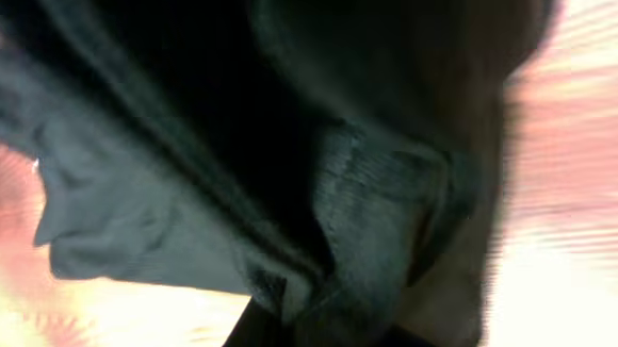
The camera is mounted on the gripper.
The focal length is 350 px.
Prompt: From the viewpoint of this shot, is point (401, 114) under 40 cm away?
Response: yes

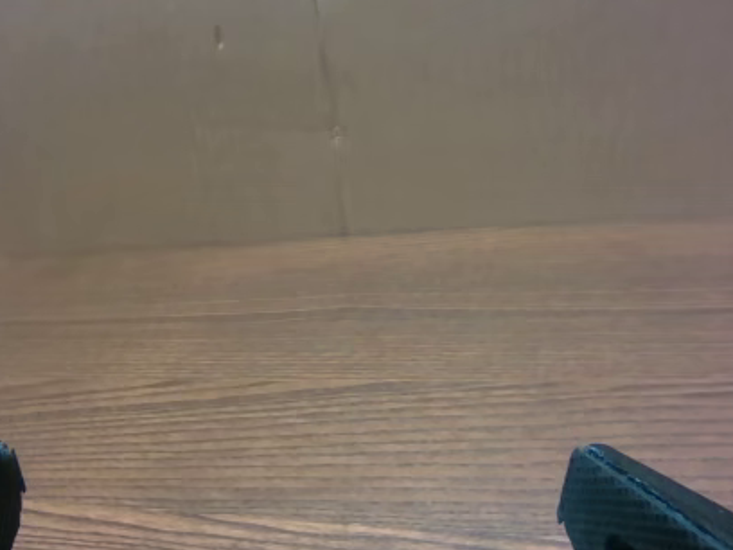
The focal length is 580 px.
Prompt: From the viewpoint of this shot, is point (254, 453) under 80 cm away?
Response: yes

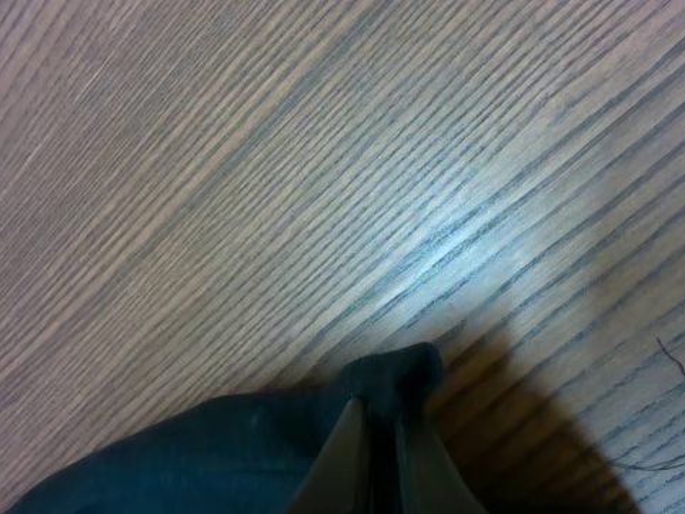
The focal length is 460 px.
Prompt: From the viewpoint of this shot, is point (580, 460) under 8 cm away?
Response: no

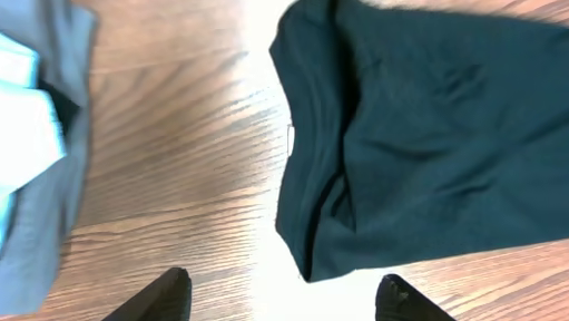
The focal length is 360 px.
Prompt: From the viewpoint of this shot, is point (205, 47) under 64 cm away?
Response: yes

